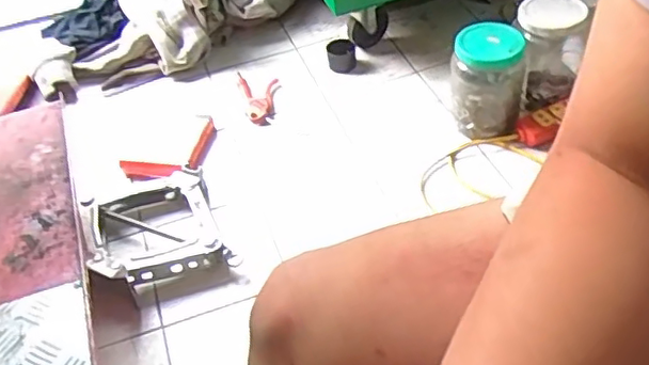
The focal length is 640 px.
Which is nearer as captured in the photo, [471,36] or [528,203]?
[528,203]

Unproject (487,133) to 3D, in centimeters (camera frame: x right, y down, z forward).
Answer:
(28.2, -8.4, 110.1)

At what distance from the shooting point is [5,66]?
1.385 meters

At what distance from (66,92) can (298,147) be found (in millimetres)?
469

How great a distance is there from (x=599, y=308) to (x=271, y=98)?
40.80 inches

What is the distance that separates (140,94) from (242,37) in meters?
0.250

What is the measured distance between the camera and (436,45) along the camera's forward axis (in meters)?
1.421

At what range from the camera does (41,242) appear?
804mm

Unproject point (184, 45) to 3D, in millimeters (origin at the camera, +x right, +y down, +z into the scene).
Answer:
(-281, -274, 1272)

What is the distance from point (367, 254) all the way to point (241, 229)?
2.253ft

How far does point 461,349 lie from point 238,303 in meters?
0.719

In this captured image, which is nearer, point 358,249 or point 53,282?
point 358,249

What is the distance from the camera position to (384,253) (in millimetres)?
335

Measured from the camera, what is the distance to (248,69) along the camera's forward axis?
4.232 ft

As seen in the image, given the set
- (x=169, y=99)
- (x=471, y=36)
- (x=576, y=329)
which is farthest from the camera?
(x=169, y=99)

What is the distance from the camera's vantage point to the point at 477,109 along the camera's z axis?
1076 mm

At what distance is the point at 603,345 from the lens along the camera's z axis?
234 millimetres

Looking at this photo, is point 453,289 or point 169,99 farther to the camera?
point 169,99

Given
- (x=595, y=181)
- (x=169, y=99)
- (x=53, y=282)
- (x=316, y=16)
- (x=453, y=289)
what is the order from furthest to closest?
(x=316, y=16) > (x=169, y=99) > (x=53, y=282) > (x=453, y=289) > (x=595, y=181)

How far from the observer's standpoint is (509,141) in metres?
1.093

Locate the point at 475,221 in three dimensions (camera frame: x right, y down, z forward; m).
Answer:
(0.083, 0.021, 0.349)

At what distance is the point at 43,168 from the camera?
2.915 feet

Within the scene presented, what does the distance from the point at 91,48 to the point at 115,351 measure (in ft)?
2.281
